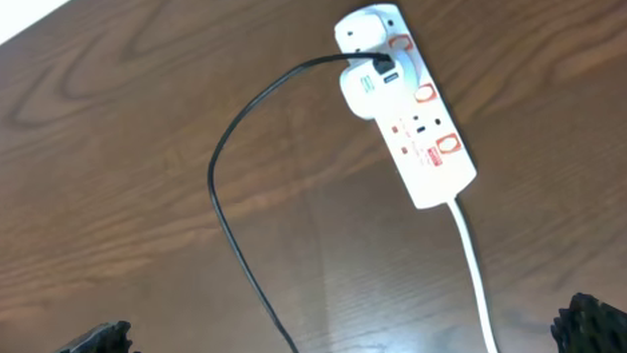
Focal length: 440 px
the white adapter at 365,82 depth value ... 15.4 in
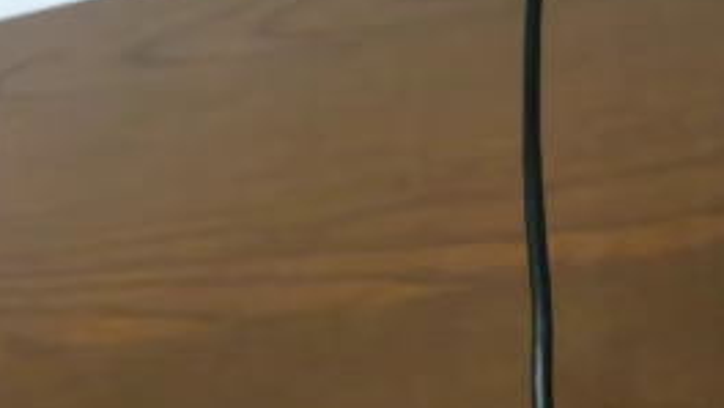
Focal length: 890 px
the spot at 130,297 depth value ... 16.1 in
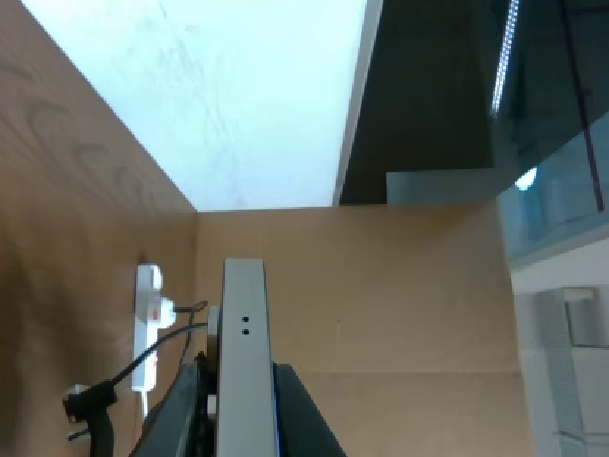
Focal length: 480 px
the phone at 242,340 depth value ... 3.5 in
